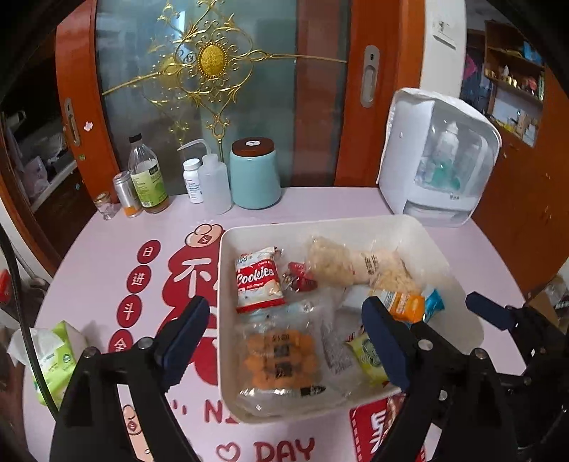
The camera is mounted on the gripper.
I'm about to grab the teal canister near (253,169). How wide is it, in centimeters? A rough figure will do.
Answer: 10 cm or so.
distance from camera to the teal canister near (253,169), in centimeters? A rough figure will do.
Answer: About 40 cm.
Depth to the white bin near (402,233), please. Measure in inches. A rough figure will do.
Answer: Looks like 14 in.
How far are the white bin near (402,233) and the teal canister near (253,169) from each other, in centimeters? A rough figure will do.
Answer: 30 cm
